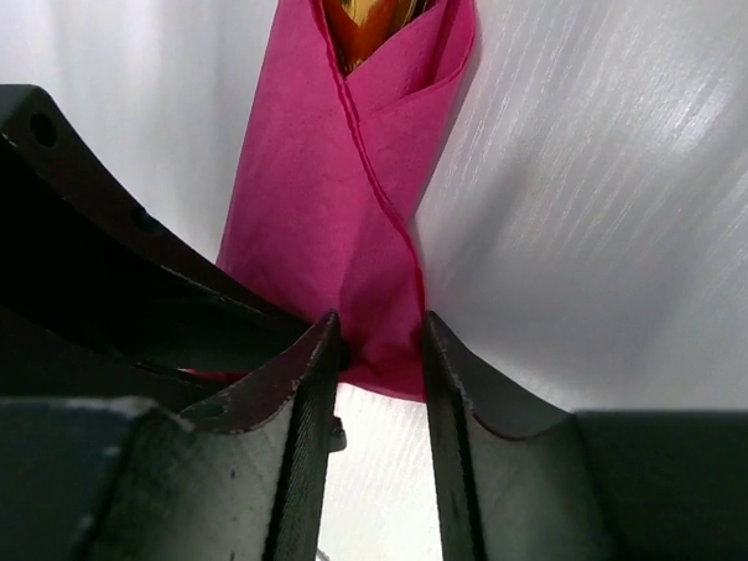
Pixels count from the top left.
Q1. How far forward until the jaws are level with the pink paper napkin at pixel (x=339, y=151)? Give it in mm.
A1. 28mm.

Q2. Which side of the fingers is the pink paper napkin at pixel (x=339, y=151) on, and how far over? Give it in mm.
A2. Left by 11mm.

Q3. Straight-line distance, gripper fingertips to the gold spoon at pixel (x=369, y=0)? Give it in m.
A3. 0.088m.

